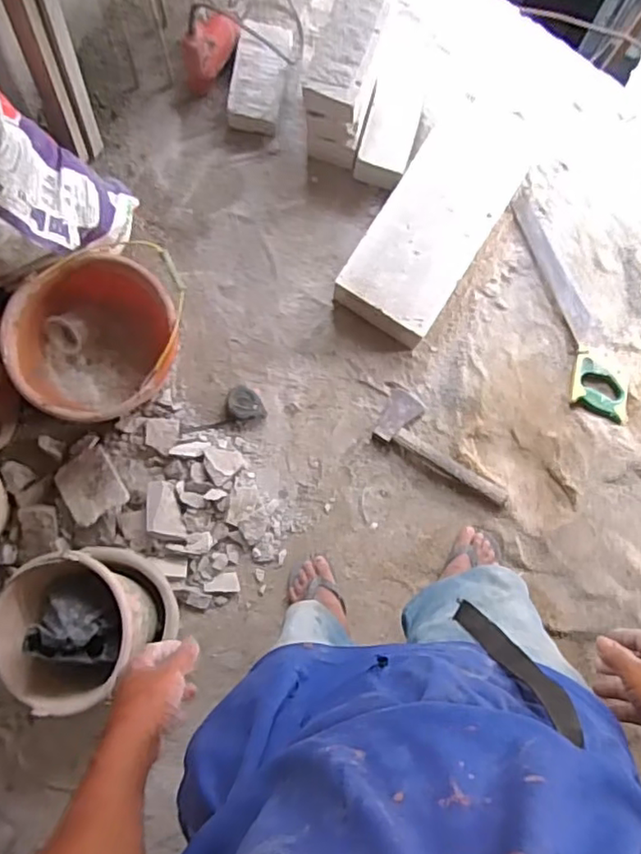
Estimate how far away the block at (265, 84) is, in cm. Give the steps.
Edge pixels: (271, 24), (246, 133)
True size ≈ 22.4 cm
Size in the image = √((271 - 246)² + (133 - 24)²) = 112 px
Focal length ≈ 620 px
Depth = focal length × true size / size in the image = 620 × 22.4 / 112 = 124.0 cm
